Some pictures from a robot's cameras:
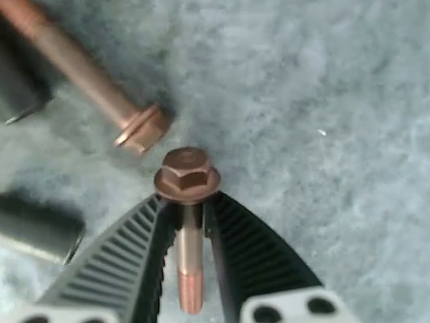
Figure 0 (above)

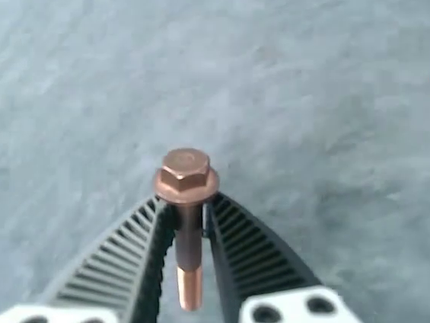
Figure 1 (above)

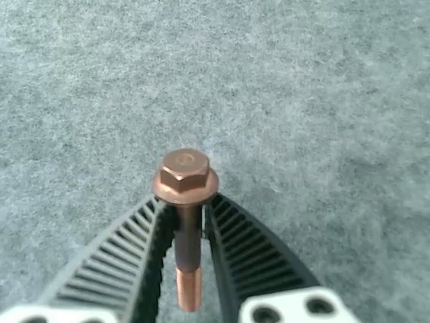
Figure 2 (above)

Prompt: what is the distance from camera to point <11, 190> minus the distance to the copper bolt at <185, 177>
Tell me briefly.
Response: By about 3.6 in.

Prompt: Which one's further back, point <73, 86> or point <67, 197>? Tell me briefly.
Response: Point <73, 86> is deeper.

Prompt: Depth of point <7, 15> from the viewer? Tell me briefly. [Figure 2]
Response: It's 10.5 in away.

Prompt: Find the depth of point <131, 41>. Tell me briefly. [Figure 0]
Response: Point <131, 41> sits about 4.3 in away.

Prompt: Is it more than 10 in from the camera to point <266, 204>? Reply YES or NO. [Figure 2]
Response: NO.

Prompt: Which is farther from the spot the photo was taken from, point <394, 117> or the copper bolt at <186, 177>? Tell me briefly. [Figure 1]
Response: Point <394, 117>.

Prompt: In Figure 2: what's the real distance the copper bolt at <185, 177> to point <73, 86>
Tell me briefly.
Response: 6.2 in

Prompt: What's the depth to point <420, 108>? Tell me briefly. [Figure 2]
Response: Roughly 7.8 in from the viewpoint.

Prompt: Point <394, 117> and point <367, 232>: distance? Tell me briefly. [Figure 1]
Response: Around 2.8 in.

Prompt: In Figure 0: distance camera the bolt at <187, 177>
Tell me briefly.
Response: About 4.2 in.

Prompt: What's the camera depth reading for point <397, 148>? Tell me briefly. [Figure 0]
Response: Approximately 4.6 in.

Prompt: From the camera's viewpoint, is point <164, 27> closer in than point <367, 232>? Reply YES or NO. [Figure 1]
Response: NO.

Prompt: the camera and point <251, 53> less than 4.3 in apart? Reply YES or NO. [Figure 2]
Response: NO.

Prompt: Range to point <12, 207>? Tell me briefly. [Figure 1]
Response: I'd say 7.8 in.

